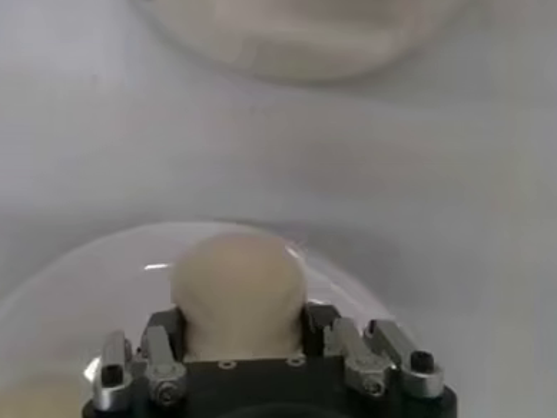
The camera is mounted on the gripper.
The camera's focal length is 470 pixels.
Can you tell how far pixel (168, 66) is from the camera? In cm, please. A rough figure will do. About 33 centimetres
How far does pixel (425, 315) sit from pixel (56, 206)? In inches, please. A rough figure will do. About 10 inches
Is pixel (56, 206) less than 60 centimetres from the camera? Yes
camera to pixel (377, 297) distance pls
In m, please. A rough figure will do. About 0.33 metres
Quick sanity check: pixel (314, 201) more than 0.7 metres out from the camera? No
